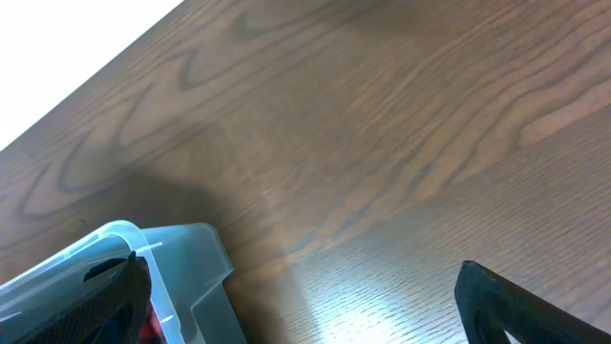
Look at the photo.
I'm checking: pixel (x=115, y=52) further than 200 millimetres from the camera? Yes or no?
Yes
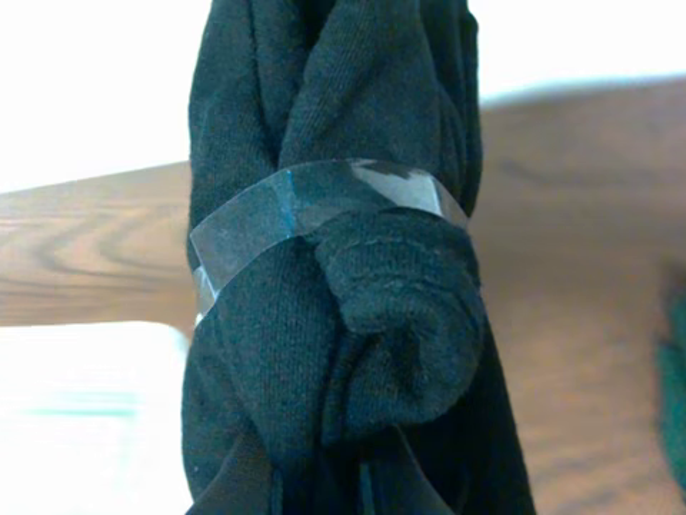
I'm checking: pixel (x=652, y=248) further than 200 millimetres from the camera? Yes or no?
Yes
